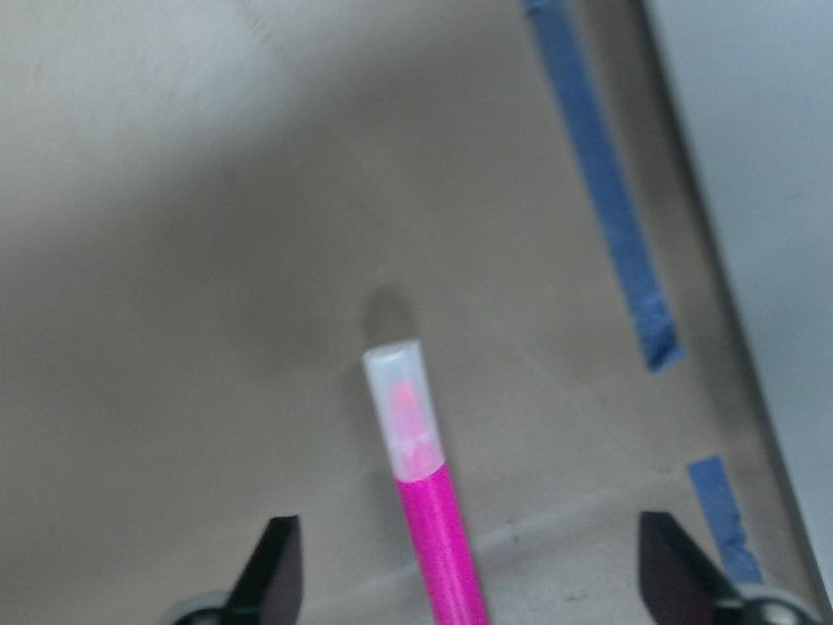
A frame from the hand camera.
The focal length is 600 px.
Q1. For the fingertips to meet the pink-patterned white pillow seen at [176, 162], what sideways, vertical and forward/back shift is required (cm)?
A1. I don't see a pink-patterned white pillow.

